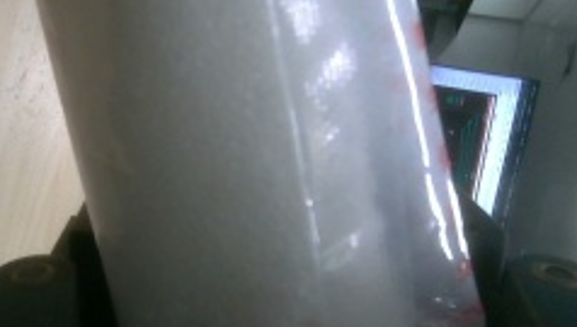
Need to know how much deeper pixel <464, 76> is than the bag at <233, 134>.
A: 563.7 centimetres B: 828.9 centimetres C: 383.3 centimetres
C
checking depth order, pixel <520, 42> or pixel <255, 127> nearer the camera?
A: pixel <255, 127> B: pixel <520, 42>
A
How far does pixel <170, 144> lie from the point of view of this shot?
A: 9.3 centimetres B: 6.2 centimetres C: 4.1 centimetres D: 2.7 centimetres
B
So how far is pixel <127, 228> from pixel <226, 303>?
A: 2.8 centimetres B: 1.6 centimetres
B
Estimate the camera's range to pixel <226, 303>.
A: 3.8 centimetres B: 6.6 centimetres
B
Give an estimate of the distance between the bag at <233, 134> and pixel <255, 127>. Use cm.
0.3 centimetres
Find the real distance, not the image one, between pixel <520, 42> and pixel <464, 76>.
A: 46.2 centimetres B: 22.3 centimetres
A
